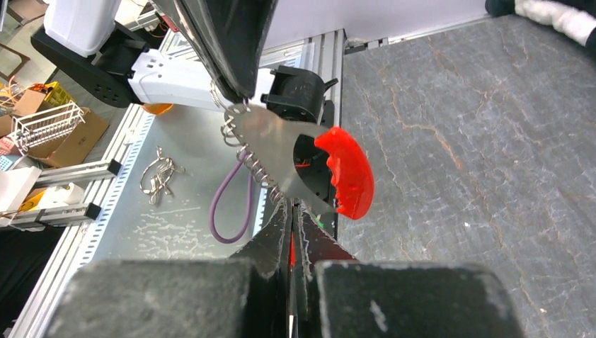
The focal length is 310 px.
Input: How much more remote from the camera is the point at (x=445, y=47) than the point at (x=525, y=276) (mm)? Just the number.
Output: 210
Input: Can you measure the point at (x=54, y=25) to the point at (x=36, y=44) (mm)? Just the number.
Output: 39
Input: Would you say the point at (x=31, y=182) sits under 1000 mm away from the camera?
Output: yes
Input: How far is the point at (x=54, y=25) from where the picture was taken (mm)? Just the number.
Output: 351
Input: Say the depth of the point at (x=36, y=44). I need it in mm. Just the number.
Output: 365
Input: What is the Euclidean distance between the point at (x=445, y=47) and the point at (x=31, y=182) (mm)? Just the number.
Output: 948
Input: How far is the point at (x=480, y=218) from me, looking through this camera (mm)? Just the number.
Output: 365
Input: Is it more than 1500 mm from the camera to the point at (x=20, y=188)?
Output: no
